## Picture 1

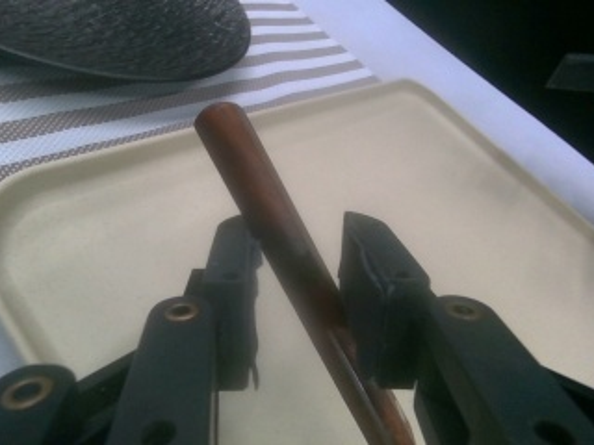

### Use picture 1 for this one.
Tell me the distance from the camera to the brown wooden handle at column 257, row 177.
3.4 in

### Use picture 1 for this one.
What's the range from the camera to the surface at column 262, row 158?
3.5 in

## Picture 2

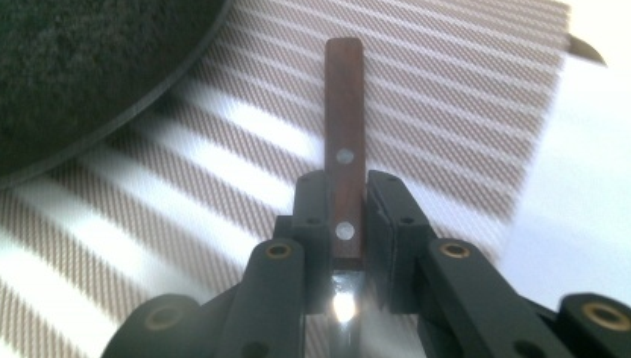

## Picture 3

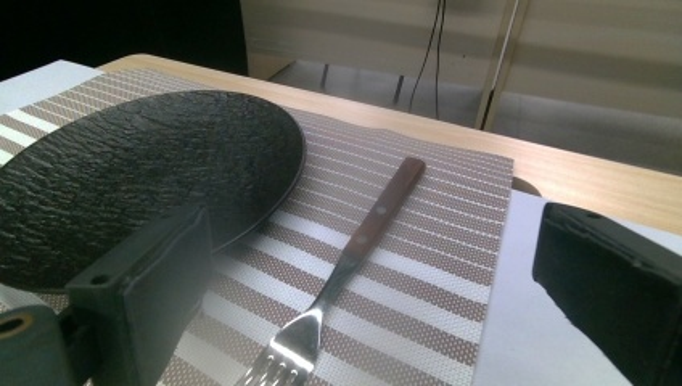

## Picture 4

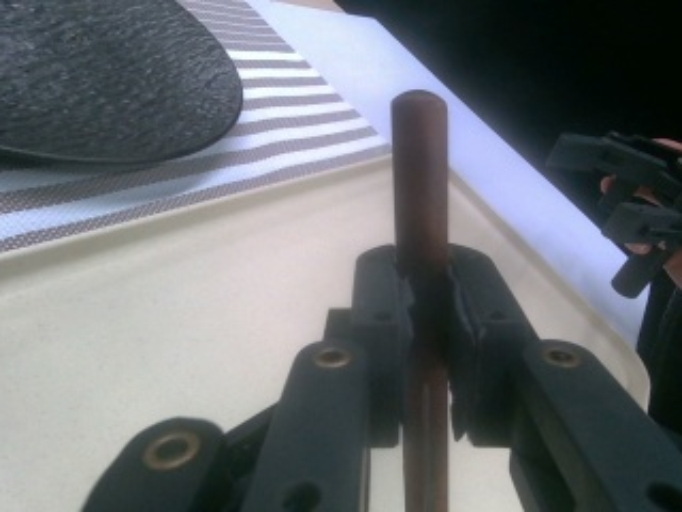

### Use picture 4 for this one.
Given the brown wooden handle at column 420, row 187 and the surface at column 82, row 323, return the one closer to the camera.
The brown wooden handle at column 420, row 187

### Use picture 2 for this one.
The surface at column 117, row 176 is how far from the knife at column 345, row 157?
3.6 in

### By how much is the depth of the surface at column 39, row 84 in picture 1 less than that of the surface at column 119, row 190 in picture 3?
2.4 in

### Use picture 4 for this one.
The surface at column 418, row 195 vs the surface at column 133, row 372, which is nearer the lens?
The surface at column 418, row 195

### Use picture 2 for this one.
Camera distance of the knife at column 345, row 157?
3.7 in

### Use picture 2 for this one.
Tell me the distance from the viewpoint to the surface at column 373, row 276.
3.3 in

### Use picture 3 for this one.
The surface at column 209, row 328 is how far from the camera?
6.7 in

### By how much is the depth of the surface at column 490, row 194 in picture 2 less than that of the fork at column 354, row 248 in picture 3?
3.4 in

